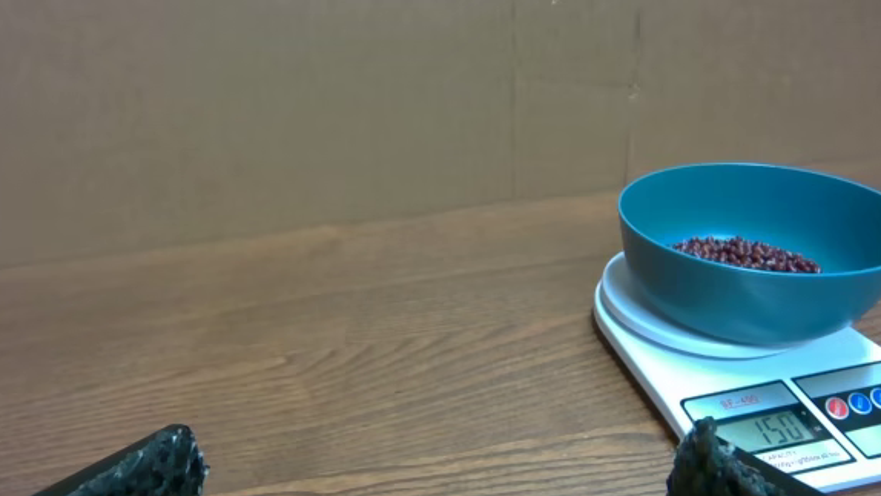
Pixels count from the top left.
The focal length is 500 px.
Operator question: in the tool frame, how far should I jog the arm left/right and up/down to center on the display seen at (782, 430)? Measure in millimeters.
Shift 185 mm to the right and 122 mm down.
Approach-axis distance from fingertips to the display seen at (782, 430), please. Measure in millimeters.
136 mm from the fingertips.
